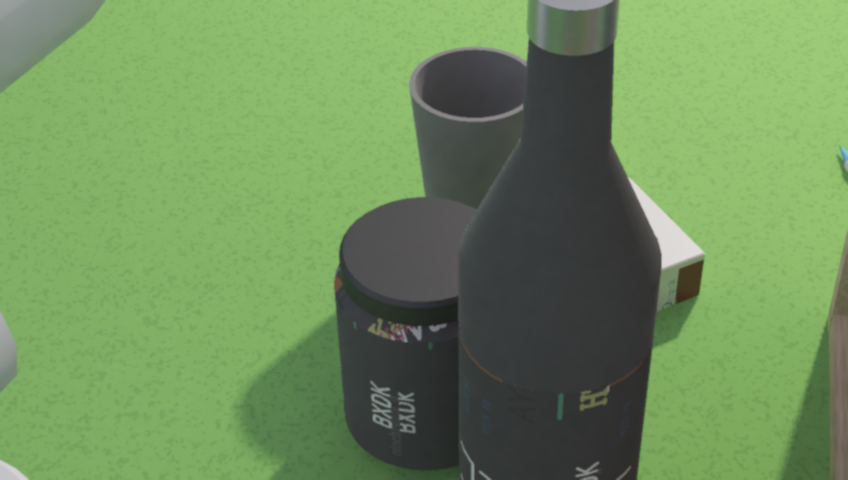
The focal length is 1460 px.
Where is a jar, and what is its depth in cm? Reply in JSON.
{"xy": [402, 330], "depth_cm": 64.5}
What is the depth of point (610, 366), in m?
0.537
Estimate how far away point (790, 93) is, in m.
0.938
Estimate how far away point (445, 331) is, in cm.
64.4
